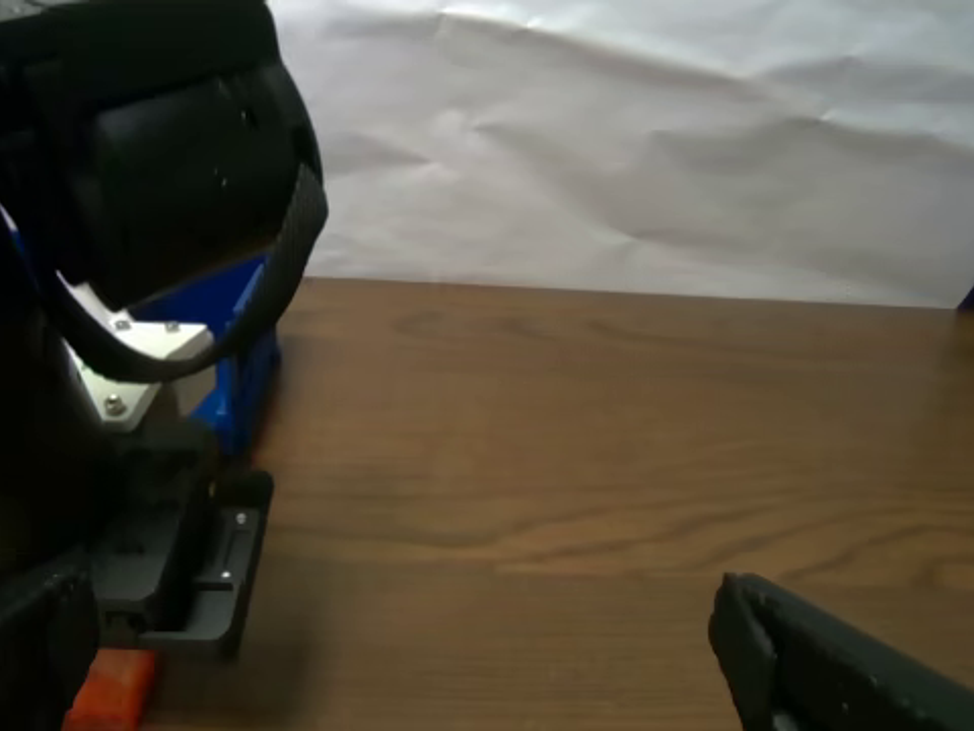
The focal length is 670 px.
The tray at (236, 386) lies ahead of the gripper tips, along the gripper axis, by 237 millimetres.
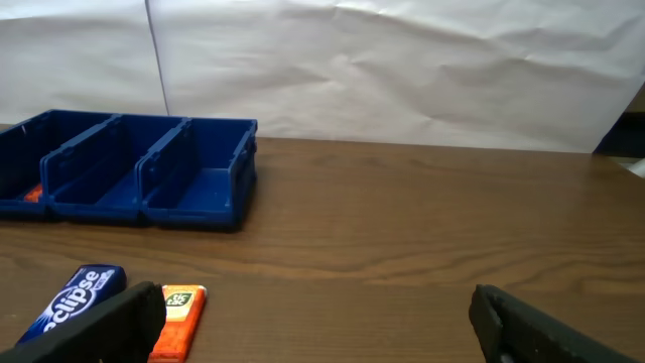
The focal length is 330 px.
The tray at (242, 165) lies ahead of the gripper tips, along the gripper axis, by 279 millimetres.
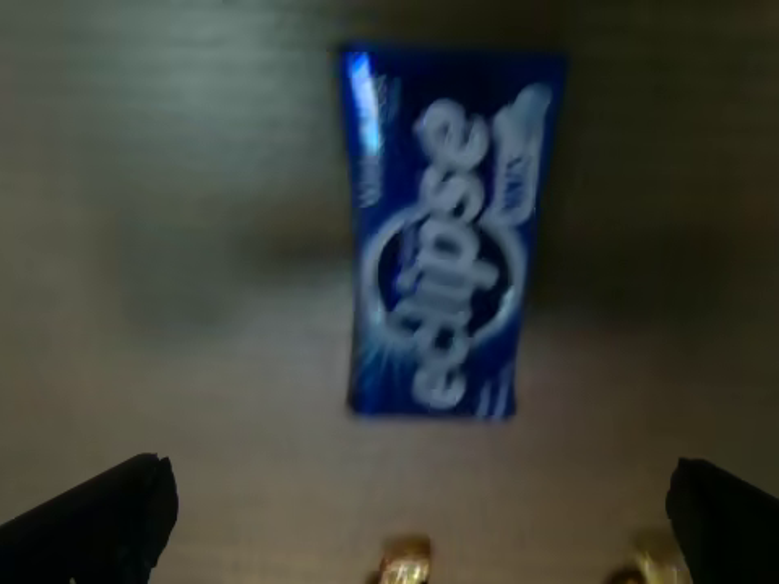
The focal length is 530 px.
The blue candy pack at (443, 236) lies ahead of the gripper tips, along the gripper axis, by 17 millimetres.
